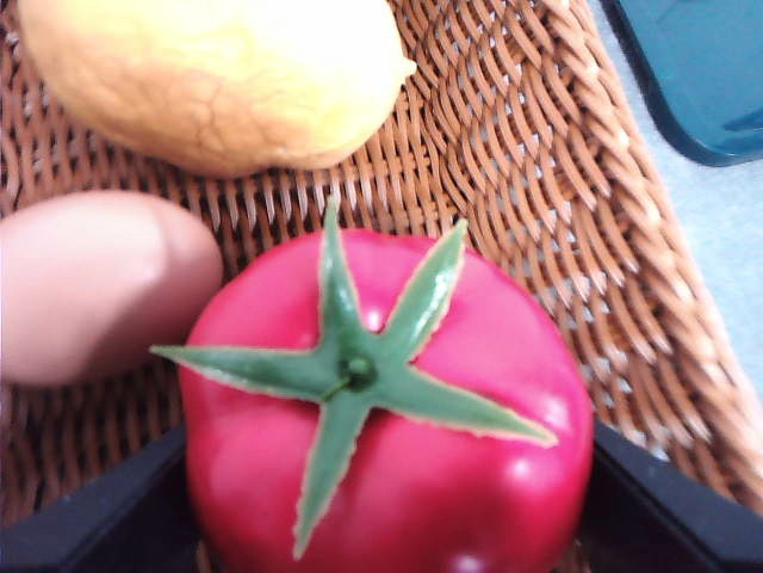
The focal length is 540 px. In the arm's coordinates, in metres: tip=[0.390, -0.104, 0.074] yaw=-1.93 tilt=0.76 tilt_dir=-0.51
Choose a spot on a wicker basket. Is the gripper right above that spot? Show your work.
Wicker basket: at (574, 179)
Where the gripper would land: (394, 417)
Offset right in the picture: about 0.047 m
Offset up in the picture: about 0.060 m
Picture right, in the arm's axes = (cos(yaw), sin(yaw)) = (cos(-1.93), sin(-1.93)) = (-0.352, -0.936)
Picture up, in the arm's axes = (-sin(yaw), cos(yaw)) = (0.936, -0.352)
Move = offset right * picture right + offset up * picture up = 0.047 * (-0.352, -0.936) + 0.060 * (0.936, -0.352) = (0.040, -0.065) m
Target = tip + move = (0.390, -0.104) + (0.040, -0.065) = (0.430, -0.169) m
Length of the move = sqrt(0.040^2 + (-0.065)^2) = 0.076 m
Lined up (within 0.02 m)? 0.076 >= 0.02, so no
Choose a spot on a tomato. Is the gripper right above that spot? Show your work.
Tomato: at (477, 478)
Where the gripper would land: (394, 417)
Offset right in the picture: about 0.007 m
Offset up in the picture: about -0.015 m
Picture right, in the arm's axes = (cos(yaw), sin(yaw)) = (cos(-1.93), sin(-1.93)) = (-0.352, -0.936)
Picture up, in the arm's axes = (-sin(yaw), cos(yaw)) = (0.936, -0.352)
Move = offset right * picture right + offset up * picture up = 0.007 * (-0.352, -0.936) + (-0.015) * (0.936, -0.352) = (-0.017, -0.001) m
Target = tip + move = (0.390, -0.104) + (-0.017, -0.001) = (0.373, -0.105) m
Length of the move = sqrt((-0.017)^2 + (-0.001)^2) = 0.017 m
Lined up (within 0.02 m)? 0.017 < 0.02, so yes
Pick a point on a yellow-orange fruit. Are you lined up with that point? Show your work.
Yellow-orange fruit: at (215, 73)
Where the gripper would land: (394, 417)
Offset right in the picture: about -0.043 m
Offset up in the picture: about 0.072 m
Picture right, in the arm's axes = (cos(yaw), sin(yaw)) = (cos(-1.93), sin(-1.93)) = (-0.352, -0.936)
Picture up, in the arm's axes = (-sin(yaw), cos(yaw)) = (0.936, -0.352)
Move = offset right * picture right + offset up * picture up = -0.043 * (-0.352, -0.936) + 0.072 * (0.936, -0.352) = (0.083, 0.015) m
Target = tip + move = (0.390, -0.104) + (0.083, 0.015) = (0.473, -0.089) m
Length of the move = sqrt(0.083^2 + 0.015^2) = 0.084 m
Lined up (within 0.02 m)? 0.084 >= 0.02, so no
